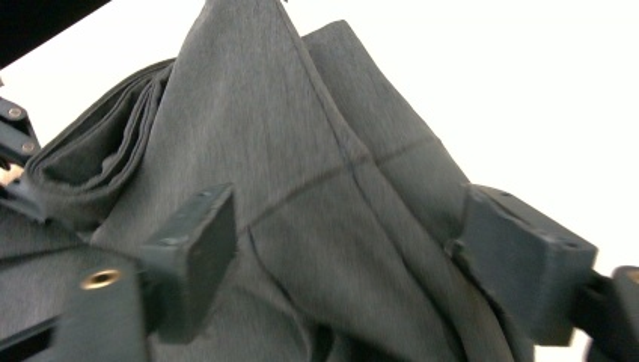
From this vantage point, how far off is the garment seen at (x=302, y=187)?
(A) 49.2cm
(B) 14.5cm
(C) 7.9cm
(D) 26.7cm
B
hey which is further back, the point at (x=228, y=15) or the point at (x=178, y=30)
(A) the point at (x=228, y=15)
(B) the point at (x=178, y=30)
B
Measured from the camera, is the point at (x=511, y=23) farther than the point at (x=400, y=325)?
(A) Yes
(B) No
A
